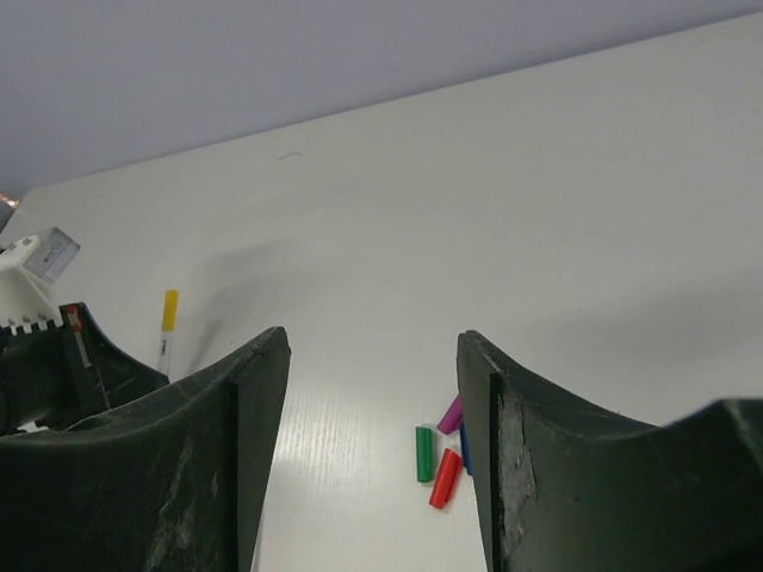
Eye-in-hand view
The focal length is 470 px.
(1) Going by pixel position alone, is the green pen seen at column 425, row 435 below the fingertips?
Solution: Yes.
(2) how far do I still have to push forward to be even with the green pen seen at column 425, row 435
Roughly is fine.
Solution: 57 mm ahead.
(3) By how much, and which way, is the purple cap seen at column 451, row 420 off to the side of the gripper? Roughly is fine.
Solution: Approximately 50 mm right.
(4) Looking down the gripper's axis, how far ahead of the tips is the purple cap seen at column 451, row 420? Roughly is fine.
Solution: 66 mm along the approach axis.
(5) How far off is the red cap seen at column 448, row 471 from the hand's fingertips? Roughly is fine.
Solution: I estimate 233 mm.
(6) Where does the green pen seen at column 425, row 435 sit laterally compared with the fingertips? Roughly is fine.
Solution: That's 29 mm right.
